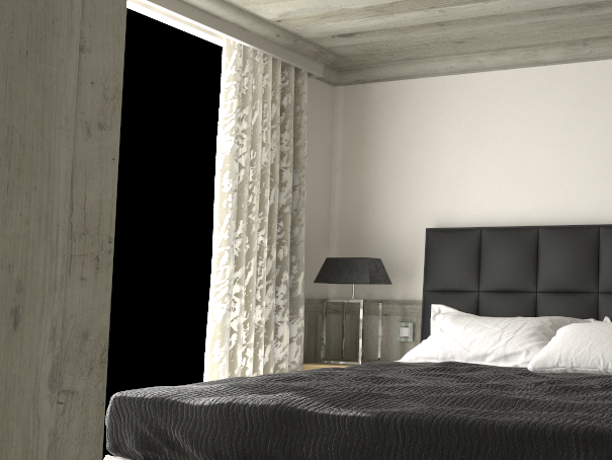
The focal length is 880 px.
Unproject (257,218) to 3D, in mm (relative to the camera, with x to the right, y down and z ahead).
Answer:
(-286, -72, 5558)

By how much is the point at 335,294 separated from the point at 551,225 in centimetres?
171

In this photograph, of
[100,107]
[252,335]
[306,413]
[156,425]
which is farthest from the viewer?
[252,335]

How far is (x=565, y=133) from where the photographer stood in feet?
18.0

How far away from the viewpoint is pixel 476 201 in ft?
19.1

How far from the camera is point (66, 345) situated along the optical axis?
45.5 inches

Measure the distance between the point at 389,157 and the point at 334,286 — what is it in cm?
100

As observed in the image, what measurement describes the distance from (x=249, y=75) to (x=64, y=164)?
449cm

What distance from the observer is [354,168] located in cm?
639

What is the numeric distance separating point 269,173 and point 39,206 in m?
4.59

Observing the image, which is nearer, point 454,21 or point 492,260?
point 454,21

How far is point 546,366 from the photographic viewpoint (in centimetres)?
439

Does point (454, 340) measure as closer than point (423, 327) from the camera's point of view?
Yes

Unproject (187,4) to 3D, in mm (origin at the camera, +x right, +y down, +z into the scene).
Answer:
(-626, -1221, 4962)

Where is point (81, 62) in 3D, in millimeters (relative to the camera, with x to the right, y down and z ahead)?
(-278, -212, 1182)

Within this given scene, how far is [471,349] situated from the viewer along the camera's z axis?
5014 mm

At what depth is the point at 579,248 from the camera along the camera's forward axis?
17.2ft

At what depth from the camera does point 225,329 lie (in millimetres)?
5308

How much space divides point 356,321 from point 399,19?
2.18 metres

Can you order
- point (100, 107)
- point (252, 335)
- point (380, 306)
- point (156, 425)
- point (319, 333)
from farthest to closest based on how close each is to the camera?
1. point (319, 333)
2. point (380, 306)
3. point (252, 335)
4. point (156, 425)
5. point (100, 107)

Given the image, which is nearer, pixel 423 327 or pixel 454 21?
pixel 454 21

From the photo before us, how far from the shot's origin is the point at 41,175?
42.2 inches

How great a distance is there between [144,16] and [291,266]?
179cm
